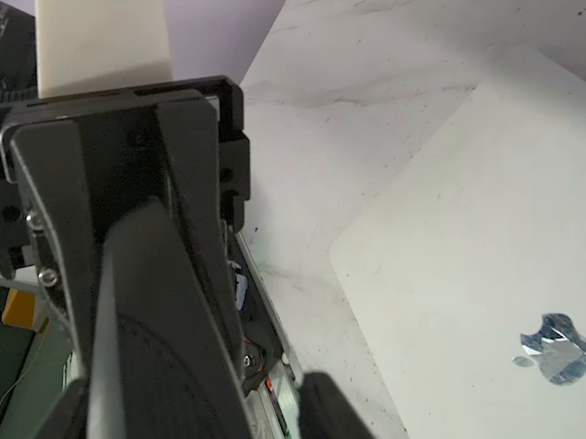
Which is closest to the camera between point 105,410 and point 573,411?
point 105,410
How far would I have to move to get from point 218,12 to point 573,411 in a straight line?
~22.6 in
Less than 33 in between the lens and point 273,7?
yes
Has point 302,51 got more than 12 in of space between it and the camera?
yes
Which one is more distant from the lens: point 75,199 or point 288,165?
point 288,165
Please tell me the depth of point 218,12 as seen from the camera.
~25.4 in
